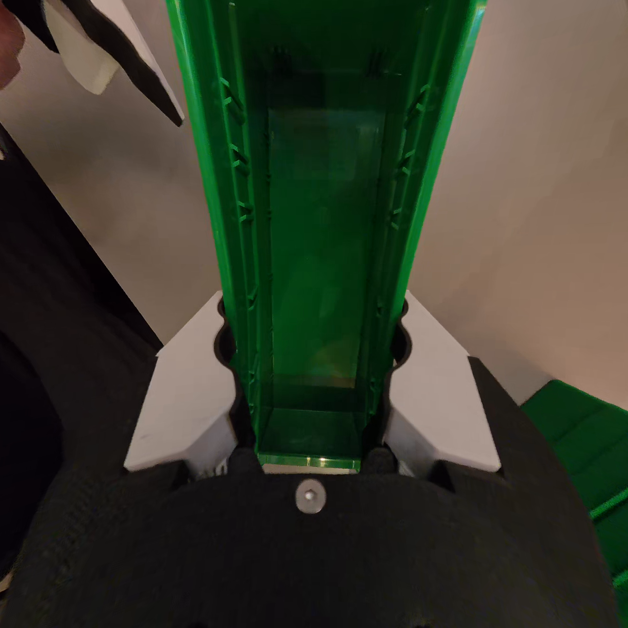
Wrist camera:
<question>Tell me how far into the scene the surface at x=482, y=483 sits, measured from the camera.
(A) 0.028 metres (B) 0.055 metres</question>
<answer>B</answer>
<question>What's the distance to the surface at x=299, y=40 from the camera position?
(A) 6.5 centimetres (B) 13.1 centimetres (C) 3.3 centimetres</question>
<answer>B</answer>
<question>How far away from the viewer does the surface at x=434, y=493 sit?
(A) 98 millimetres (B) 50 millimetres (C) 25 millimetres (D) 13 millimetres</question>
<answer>B</answer>
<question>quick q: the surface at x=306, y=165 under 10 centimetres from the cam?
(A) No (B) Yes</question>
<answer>A</answer>
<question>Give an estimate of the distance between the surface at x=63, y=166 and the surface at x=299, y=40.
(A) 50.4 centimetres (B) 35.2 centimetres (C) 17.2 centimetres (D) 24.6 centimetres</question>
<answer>D</answer>
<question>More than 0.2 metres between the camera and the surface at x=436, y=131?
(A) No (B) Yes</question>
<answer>A</answer>
